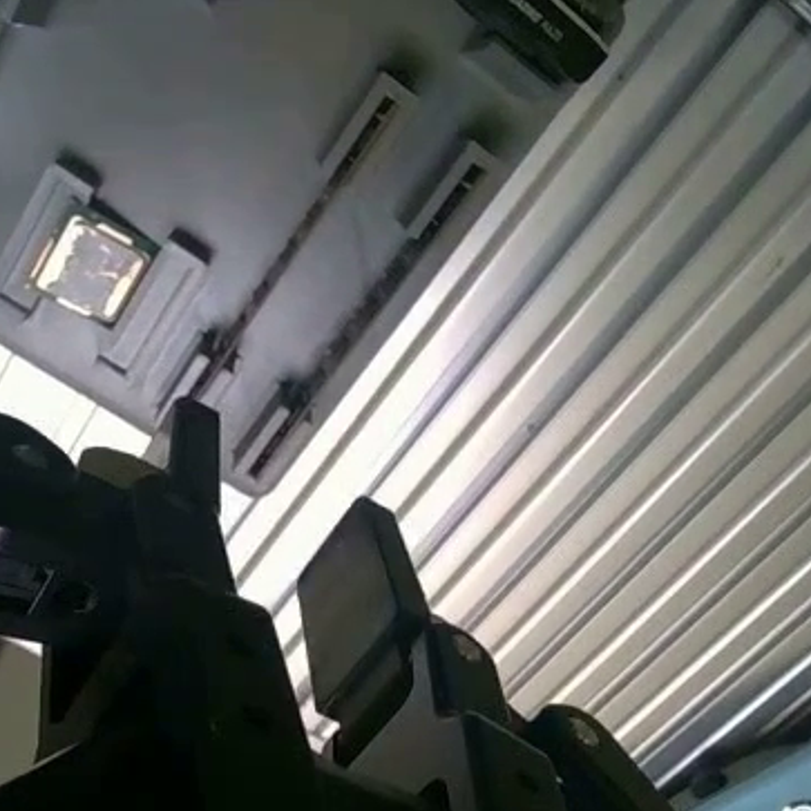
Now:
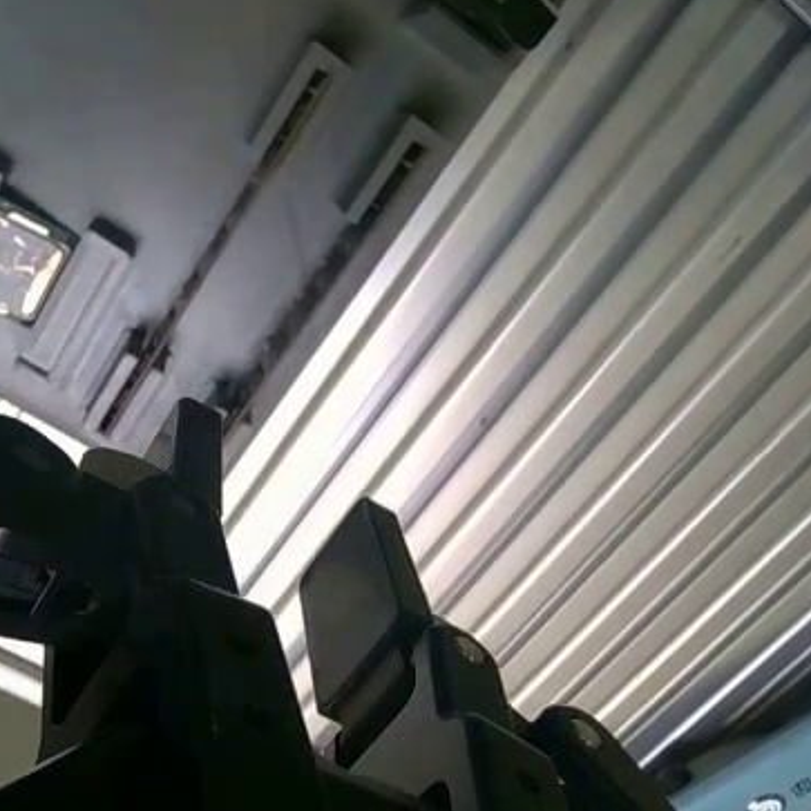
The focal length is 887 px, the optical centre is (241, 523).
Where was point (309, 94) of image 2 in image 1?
[377, 120]
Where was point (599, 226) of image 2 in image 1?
[648, 244]
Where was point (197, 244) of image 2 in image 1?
[267, 255]
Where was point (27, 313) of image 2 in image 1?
[109, 316]
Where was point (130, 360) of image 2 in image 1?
[202, 361]
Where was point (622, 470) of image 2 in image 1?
[665, 476]
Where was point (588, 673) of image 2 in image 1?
[628, 674]
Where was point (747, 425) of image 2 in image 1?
[789, 436]
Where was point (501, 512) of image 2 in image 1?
[547, 514]
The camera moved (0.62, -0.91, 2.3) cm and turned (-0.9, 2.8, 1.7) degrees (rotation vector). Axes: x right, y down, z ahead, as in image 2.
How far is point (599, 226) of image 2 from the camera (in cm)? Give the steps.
Match in image 1: (648, 244)
Lens distortion: small
Corrected for the turn = (648, 244) rotated by (0.9, -2.8, -1.7) degrees = (590, 223)
Parallax in x = 590 - 599 = -9 px, too small to triangulate
Depth by eye: about 30.7 cm
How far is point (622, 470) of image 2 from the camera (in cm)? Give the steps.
Match in image 1: (665, 476)
Lens distortion: small
Corrected for the turn = (665, 476) rotated by (0.9, -2.8, -1.7) degrees = (612, 452)
Parallax in y = 452 - 470 = -18 px
Pixels from centre = 452 - 523 = -71 px
Depth = (focal length * move down - pixels from centre * move ahead) / parallax = (887 * (-0.91) - (-71) * 2.3) / (-18) = (-807.17 - (-163.3)) / (-18) = -643.87 / (-18) = 35.8 cm
